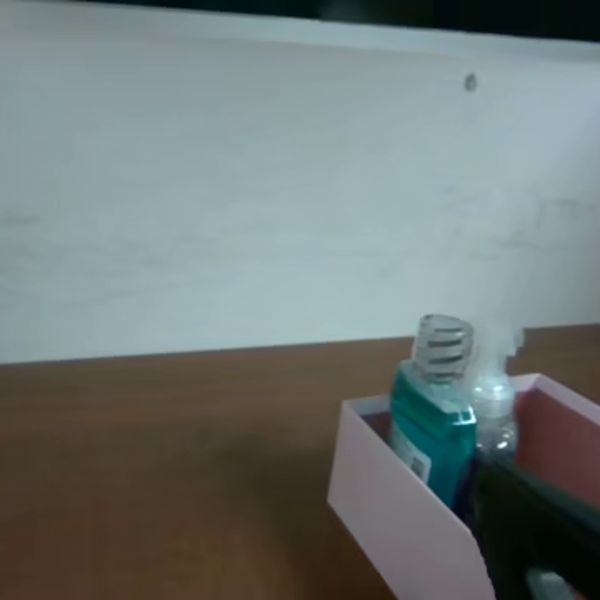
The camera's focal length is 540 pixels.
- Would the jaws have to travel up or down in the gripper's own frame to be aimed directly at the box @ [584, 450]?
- It's down.
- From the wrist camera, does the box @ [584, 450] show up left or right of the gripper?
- Should be right.
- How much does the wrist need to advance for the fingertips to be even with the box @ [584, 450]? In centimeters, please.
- 25.7 cm.
